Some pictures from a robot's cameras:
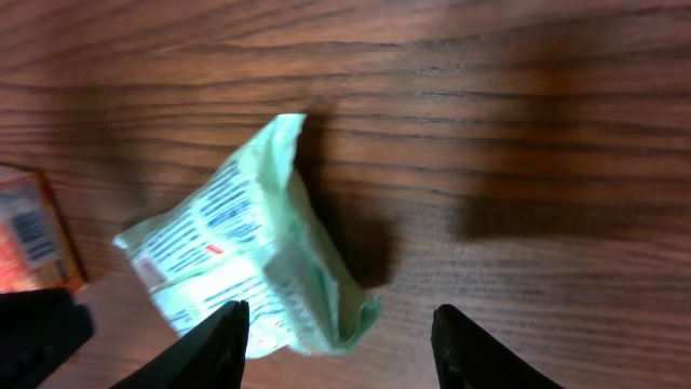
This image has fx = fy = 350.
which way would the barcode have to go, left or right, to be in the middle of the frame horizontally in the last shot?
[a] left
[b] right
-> [b]
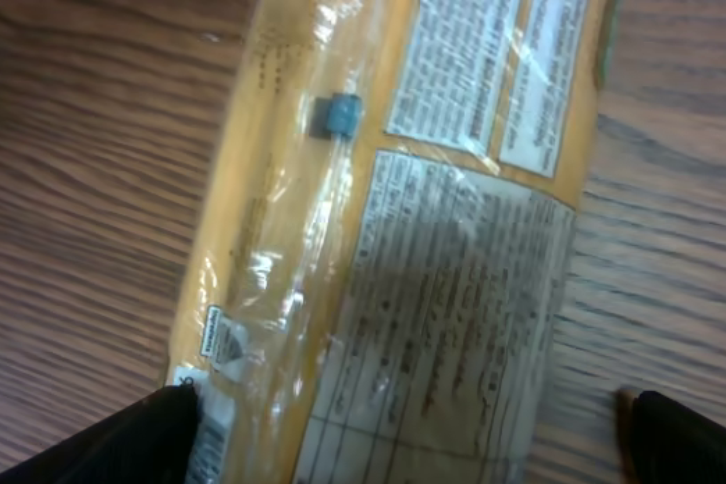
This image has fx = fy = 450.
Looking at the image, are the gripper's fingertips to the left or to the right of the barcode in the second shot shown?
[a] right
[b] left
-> [a]
